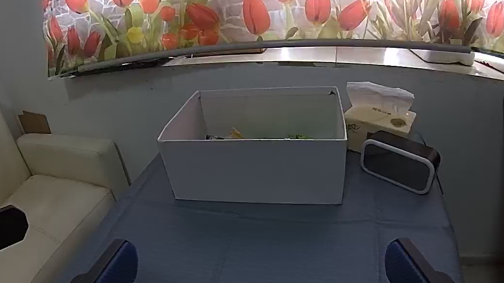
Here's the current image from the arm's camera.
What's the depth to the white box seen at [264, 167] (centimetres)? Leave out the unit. 44.4
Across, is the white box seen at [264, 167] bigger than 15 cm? Yes.
